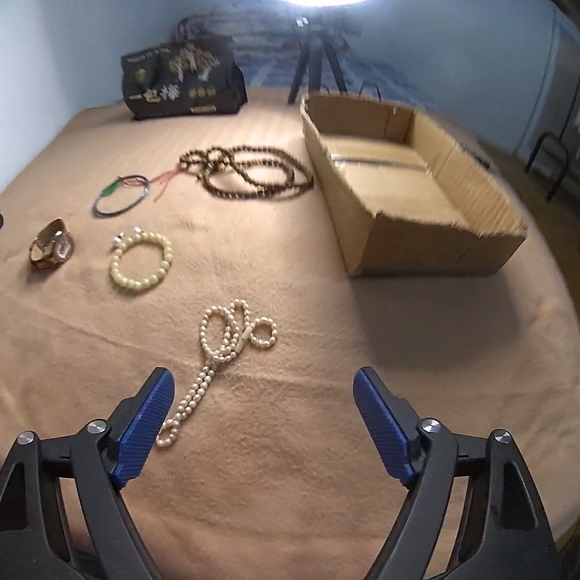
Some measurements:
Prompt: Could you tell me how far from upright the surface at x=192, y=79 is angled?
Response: about 15°

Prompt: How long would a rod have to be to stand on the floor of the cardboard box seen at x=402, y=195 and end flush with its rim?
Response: about 6.2 cm

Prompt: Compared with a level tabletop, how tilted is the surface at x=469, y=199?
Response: about 79°

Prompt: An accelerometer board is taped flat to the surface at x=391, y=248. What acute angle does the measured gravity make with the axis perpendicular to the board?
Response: about 87°

